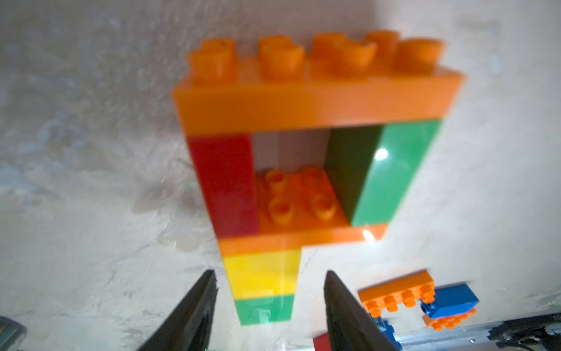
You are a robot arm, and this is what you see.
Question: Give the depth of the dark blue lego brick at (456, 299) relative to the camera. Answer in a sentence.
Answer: It's about 197 mm away.

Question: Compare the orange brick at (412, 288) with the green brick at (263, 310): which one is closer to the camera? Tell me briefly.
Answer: The green brick.

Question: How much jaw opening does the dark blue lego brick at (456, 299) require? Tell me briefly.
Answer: About 30 mm, judging by the image.

